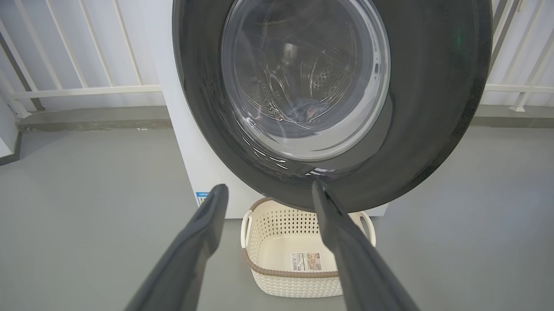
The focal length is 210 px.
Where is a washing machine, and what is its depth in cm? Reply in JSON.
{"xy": [322, 89], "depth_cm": 45.7}
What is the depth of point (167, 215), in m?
0.67
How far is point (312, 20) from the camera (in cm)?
38.7
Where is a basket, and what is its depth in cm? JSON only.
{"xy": [289, 259], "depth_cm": 54.0}
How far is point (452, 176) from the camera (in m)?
0.83
